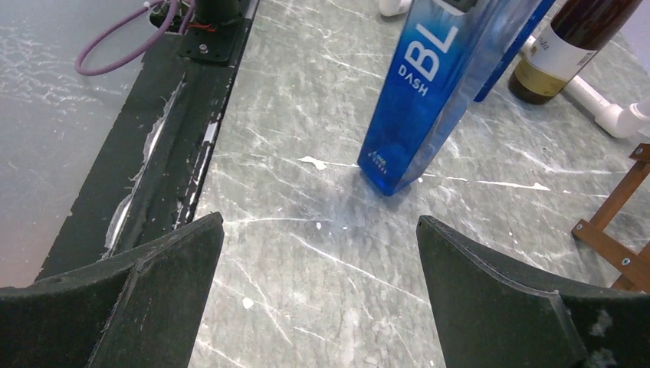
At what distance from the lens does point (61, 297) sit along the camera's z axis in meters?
0.06

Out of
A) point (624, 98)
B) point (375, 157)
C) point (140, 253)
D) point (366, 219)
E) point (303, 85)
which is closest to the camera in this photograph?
point (140, 253)

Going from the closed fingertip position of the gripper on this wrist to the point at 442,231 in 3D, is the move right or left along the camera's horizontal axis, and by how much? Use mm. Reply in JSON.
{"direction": "right", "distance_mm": 46}

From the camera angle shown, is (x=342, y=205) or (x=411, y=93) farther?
(x=342, y=205)

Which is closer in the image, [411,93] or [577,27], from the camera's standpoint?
[411,93]

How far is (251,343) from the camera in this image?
298 mm

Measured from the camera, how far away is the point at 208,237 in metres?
0.13

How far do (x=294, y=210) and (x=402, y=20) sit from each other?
0.42m

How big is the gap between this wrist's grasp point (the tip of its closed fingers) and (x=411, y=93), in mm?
163

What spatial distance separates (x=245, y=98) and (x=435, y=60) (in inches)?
11.31

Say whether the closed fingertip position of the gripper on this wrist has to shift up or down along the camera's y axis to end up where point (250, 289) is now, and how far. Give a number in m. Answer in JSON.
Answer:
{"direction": "down", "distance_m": 0.085}

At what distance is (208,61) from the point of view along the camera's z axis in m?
0.47

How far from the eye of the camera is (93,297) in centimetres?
7.0

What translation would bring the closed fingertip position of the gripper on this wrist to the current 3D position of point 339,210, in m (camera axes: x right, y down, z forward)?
(0.015, 0.013, 0.229)

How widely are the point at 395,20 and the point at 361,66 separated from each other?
0.479ft

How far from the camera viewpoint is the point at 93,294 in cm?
7.1

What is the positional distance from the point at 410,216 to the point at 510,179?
15.6 cm

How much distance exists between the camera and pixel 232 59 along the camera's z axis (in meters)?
0.48

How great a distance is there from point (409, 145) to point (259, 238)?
0.18 m

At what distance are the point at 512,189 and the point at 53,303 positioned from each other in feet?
1.51

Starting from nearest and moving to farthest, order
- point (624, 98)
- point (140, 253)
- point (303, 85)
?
1. point (140, 253)
2. point (303, 85)
3. point (624, 98)

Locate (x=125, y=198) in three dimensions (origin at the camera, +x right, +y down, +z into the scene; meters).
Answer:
(-0.217, 0.017, 0.349)

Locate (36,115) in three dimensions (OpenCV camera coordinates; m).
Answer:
(-0.347, -0.079, 0.388)

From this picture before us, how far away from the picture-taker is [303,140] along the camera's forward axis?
42.2cm

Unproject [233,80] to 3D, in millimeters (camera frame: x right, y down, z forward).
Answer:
(-136, -142, 462)

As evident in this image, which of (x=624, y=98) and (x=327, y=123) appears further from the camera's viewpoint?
(x=624, y=98)

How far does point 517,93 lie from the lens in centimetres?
51.1
